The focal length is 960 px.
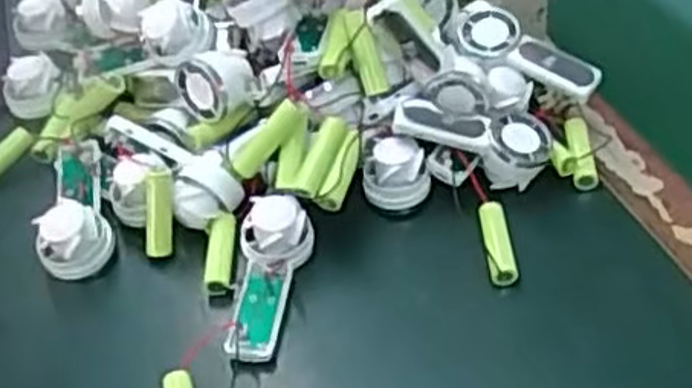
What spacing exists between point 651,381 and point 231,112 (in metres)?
0.286

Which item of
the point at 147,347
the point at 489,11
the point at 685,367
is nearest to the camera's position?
the point at 685,367

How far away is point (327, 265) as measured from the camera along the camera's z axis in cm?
56.8

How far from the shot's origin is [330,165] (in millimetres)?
542

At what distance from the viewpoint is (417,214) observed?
573 mm

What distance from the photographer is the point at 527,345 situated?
497 mm

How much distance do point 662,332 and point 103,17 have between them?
1.296ft

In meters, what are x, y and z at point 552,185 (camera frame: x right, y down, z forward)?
(0.126, -0.005, 0.576)

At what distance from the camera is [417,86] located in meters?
0.580

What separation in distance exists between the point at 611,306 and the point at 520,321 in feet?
0.163

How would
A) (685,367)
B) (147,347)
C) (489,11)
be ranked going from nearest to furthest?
(685,367) < (147,347) < (489,11)

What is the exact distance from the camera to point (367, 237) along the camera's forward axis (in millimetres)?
575

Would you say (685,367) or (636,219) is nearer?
(685,367)

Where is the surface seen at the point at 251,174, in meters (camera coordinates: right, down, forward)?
(-0.055, -0.012, 0.572)

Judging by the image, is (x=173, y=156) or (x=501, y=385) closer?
(x=501, y=385)

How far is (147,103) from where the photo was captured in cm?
64.2

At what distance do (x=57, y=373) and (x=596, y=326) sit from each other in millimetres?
298

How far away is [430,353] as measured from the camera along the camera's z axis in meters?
0.509

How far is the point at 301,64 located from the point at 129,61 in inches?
4.75

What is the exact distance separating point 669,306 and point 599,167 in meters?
0.105

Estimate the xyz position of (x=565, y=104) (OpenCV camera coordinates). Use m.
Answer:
(0.141, -0.057, 0.602)

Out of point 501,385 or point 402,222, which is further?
point 402,222

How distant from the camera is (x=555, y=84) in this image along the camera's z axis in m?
0.596
